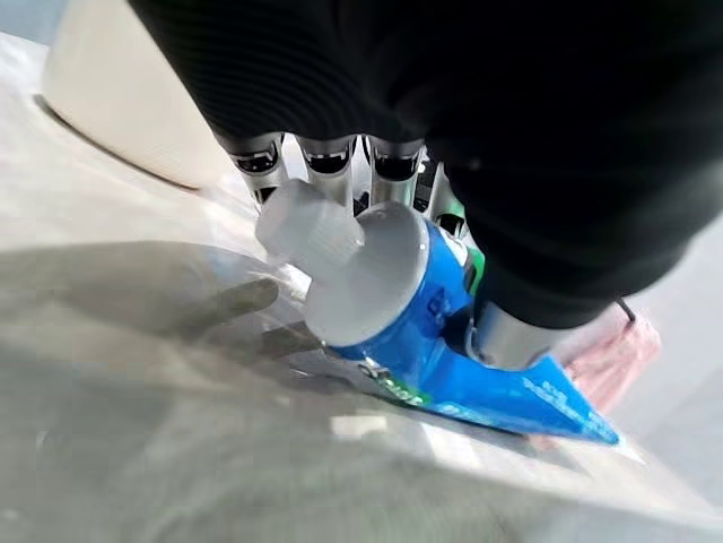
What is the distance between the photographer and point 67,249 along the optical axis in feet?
0.41

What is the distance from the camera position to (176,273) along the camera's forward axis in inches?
6.08

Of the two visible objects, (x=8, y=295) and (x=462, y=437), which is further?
(x=462, y=437)

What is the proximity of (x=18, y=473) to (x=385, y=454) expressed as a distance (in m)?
0.11

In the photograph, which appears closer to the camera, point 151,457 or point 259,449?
point 151,457

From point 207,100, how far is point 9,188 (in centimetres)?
11.5

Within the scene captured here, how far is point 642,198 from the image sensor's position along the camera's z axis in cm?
4.9

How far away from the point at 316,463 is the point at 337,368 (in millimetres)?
55

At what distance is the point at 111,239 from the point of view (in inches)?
5.90

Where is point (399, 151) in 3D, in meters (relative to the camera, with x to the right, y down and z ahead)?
(0.011, -0.050, 0.124)

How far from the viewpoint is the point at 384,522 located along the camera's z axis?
11.4 cm

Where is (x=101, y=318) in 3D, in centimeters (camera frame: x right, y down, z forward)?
(-8.4, 0.8, 11.1)

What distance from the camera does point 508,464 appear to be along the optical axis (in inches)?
7.31

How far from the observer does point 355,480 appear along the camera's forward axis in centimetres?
12.5

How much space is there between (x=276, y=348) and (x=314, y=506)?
0.219ft

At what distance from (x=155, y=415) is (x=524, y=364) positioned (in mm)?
103

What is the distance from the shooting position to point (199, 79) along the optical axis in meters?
0.07

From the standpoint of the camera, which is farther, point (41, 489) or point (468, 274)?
point (468, 274)

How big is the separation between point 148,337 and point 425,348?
0.303ft

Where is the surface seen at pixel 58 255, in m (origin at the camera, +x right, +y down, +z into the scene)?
(-0.105, -0.013, 0.119)

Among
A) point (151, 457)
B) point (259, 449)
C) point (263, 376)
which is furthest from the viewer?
point (263, 376)

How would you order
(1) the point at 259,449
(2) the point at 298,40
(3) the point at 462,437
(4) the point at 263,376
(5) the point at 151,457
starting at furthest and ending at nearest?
(3) the point at 462,437
(4) the point at 263,376
(1) the point at 259,449
(5) the point at 151,457
(2) the point at 298,40

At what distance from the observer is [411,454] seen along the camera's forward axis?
0.501ft
